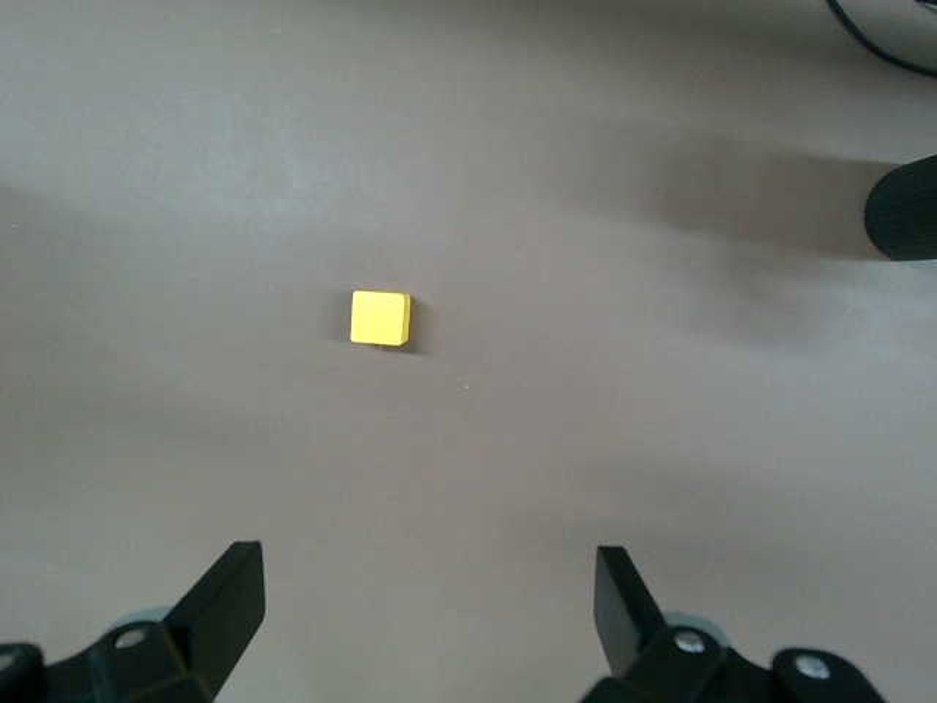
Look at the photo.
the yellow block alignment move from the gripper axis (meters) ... left 0.075, up 0.053
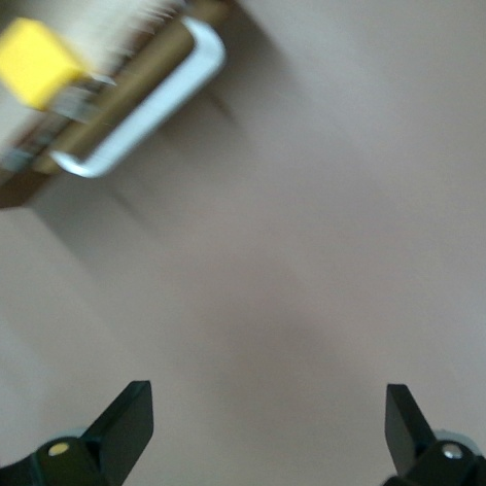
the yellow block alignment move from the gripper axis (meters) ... left 0.198, up 0.190
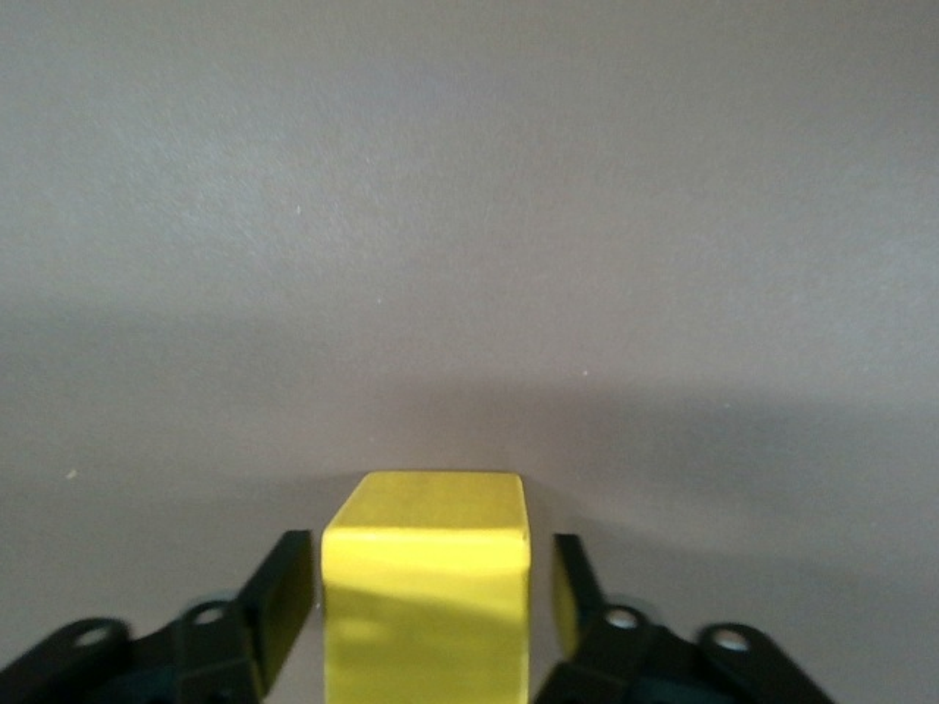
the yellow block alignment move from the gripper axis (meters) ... left 0.000, up 0.018
